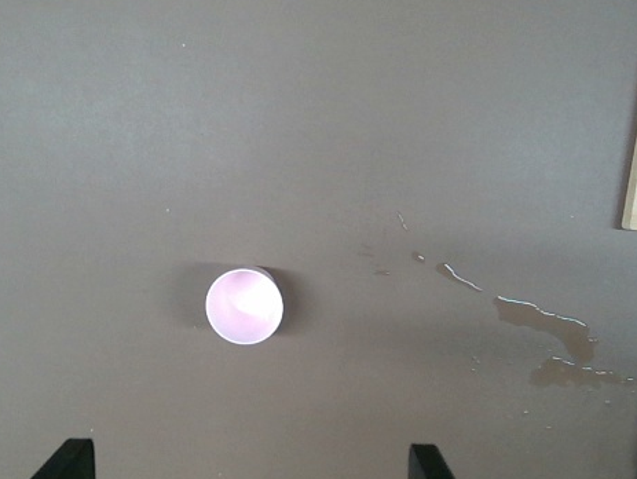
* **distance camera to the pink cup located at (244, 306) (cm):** 58.4
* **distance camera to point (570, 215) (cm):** 60.9
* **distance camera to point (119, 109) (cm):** 57.6
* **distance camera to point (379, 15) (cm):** 57.6
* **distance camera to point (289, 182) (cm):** 59.3
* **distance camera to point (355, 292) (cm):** 61.1
